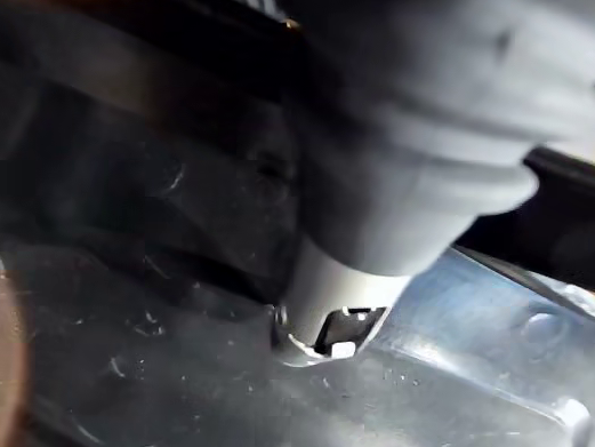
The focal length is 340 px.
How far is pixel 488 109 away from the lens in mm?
94

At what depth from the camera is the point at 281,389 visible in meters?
0.128

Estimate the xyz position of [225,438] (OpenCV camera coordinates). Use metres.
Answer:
(-0.026, 0.076, 0.123)

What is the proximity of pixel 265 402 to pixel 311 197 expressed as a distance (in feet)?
0.305

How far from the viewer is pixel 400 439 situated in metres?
0.124

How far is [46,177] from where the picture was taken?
0.437 ft

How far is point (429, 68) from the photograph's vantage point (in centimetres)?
8.8

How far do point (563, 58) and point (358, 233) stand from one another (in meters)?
0.041

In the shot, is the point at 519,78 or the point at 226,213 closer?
the point at 519,78

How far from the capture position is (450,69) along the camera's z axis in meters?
0.089

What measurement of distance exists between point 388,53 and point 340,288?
1.82 inches

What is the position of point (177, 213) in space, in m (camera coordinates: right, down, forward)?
(-0.044, -0.004, 0.128)

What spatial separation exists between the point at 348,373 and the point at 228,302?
52 mm

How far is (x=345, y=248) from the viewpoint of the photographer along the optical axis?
70mm

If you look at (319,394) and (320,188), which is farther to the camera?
(319,394)

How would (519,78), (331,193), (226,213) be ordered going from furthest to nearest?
(226,213) > (519,78) > (331,193)

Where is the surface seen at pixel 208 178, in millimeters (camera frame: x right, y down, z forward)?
(-31, -15, 120)

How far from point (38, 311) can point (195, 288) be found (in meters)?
0.061

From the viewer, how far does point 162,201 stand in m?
0.128

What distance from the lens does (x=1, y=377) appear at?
0.123 meters

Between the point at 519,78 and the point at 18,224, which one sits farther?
the point at 18,224

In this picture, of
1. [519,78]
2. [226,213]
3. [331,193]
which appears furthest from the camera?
[226,213]

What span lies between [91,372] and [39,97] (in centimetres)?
10.1
